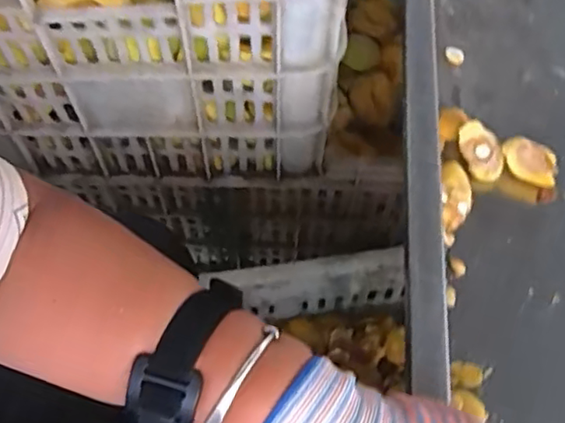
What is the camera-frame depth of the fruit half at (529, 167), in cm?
46.6
